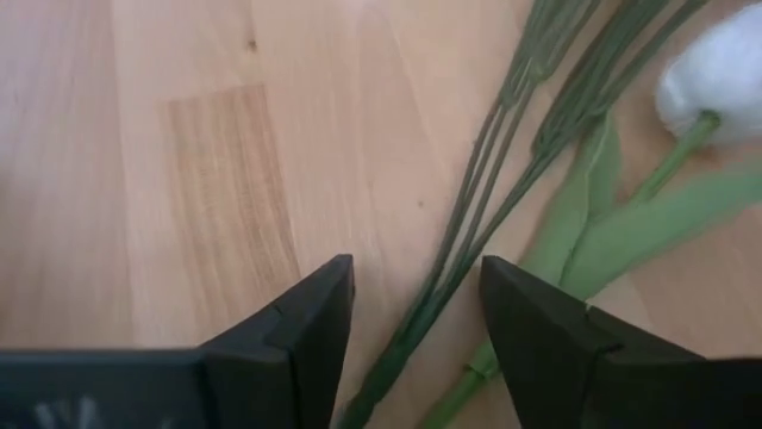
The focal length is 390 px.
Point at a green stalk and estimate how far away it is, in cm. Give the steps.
Position in the image: (705, 126)
Edges: (634, 204), (716, 113)
Apparent size = √((716 − 634)² + (204 − 113)²) = 122 px
Real size ≈ 3.4 cm
Distance from the camera = focal length × real size ÷ apparent size = 390 × 3.4 ÷ 122 = 10.9 cm
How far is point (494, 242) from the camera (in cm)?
11.3
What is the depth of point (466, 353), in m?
0.10
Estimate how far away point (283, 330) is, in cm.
6.4
